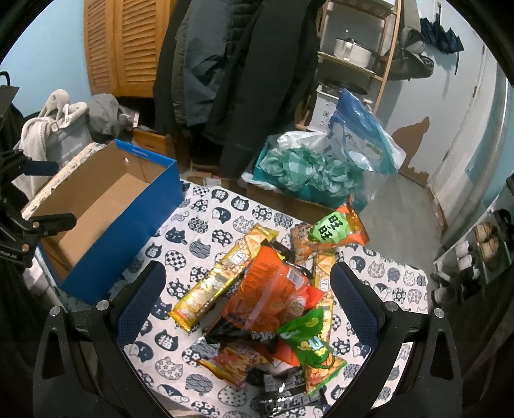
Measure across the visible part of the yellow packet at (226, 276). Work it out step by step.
Actual size ≈ 4.1 cm
Opposite edges: (214, 265), (233, 282)
Size in pixels = √((233 − 214)² + (282 − 265)²) = 25 px
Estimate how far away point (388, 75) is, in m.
0.522
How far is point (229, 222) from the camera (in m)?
0.406
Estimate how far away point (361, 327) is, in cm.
6.6
